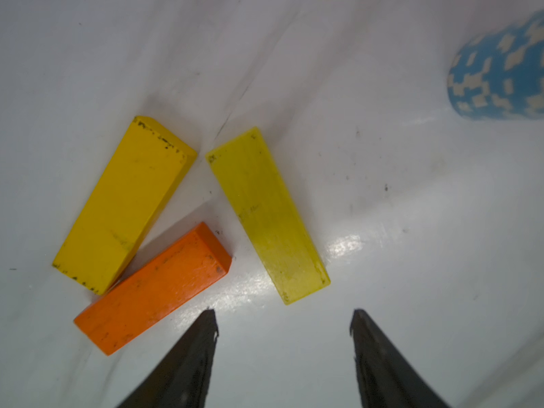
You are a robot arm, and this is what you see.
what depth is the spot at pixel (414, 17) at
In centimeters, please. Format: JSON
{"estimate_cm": 10.6}

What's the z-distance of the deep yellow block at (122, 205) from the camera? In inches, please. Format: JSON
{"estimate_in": 4.6}

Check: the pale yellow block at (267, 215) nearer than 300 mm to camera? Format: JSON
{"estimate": true}

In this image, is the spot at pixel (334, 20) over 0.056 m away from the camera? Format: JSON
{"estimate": true}

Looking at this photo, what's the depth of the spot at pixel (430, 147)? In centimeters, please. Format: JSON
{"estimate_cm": 12.1}

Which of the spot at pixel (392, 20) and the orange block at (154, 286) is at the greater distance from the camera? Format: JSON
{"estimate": "orange block at (154, 286)"}

